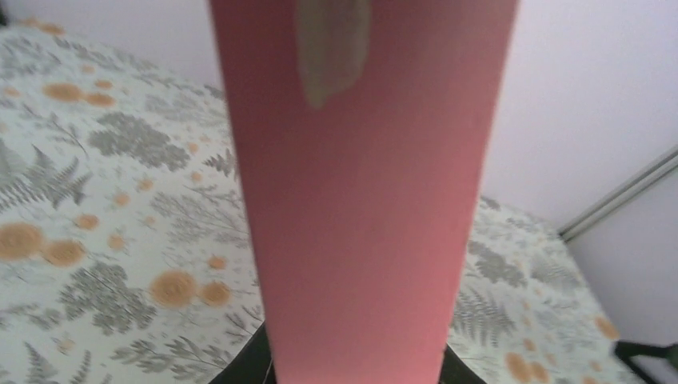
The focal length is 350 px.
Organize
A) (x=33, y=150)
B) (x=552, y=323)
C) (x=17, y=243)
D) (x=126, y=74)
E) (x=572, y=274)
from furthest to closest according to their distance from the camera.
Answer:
(x=572, y=274), (x=552, y=323), (x=126, y=74), (x=33, y=150), (x=17, y=243)

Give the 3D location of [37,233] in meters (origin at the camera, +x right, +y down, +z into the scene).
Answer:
(-0.292, 0.041, 0.330)

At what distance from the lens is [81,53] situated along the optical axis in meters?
0.526

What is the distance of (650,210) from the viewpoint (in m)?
0.700

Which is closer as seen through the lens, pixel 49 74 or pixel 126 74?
pixel 49 74

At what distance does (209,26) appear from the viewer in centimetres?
54.5

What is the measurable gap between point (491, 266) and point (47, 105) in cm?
70.8

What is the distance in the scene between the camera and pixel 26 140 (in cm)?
39.0

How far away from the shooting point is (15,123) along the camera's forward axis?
1.307ft

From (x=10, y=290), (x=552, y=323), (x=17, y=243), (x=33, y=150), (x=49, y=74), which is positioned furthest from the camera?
(x=552, y=323)

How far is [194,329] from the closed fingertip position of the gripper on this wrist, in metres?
0.296

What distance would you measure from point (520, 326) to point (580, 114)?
1.306 feet

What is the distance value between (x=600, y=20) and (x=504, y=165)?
0.293 meters

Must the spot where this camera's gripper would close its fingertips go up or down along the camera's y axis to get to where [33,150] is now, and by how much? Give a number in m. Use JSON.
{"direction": "up", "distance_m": 0.081}

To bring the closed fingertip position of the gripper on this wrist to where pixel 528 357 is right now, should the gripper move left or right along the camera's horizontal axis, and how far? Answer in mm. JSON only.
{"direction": "right", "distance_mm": 273}

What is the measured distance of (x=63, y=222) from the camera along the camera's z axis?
347mm

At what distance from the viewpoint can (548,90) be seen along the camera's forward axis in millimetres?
600

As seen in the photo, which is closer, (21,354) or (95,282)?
(21,354)

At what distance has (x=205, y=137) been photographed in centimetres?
52.0

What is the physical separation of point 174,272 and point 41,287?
108mm

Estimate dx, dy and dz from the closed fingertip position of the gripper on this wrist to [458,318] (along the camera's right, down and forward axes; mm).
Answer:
(168, 148, 400)

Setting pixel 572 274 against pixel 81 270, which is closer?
pixel 81 270

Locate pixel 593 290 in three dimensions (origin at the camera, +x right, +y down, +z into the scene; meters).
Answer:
(0.543, 0.214, 0.735)

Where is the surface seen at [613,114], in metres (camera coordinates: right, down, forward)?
(0.503, -0.140, 0.631)

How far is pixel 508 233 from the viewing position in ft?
2.361

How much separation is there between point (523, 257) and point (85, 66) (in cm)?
82.5

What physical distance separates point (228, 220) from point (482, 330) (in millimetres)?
390
